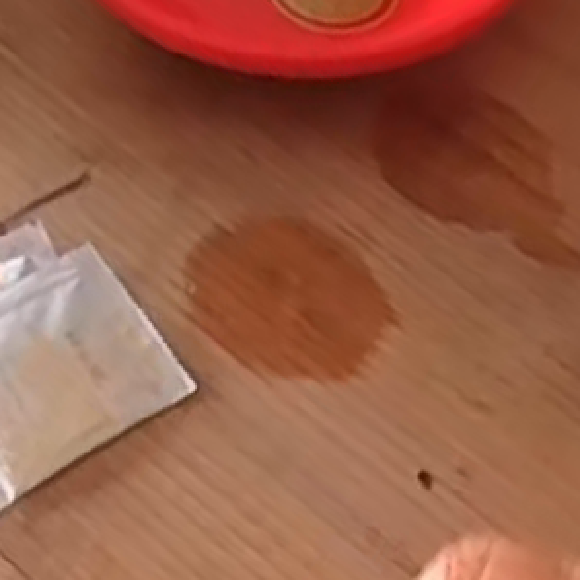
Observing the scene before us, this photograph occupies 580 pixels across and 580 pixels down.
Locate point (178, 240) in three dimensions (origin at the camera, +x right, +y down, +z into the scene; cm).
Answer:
(-4.0, -1.8, 45.6)

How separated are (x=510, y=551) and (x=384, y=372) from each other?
151 mm

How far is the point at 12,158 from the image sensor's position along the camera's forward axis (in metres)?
0.47

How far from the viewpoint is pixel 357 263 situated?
0.45 m

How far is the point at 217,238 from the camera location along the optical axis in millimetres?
457

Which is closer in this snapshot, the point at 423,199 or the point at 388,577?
the point at 388,577

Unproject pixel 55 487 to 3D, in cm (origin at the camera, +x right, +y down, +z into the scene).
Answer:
(-7.5, 6.3, 40.7)

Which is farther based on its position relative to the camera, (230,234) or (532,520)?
(230,234)

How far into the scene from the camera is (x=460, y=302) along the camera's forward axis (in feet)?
1.46

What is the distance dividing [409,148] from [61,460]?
0.18 meters

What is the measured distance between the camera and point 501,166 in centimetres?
47.7

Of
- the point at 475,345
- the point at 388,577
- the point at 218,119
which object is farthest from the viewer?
the point at 218,119

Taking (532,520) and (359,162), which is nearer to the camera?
(532,520)

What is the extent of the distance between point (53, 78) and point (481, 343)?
0.20 meters

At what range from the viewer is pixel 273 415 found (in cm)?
42.2

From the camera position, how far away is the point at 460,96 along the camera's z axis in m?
0.49

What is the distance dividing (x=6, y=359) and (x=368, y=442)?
12.2cm

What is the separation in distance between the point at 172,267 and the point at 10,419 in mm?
79

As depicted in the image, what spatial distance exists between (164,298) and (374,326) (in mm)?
74

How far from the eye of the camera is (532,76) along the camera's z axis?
1.636 ft

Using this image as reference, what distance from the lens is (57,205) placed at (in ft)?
1.52

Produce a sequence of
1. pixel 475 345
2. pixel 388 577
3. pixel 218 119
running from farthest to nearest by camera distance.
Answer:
pixel 218 119
pixel 475 345
pixel 388 577

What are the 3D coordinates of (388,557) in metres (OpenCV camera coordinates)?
(0.031, 0.084, 0.398)
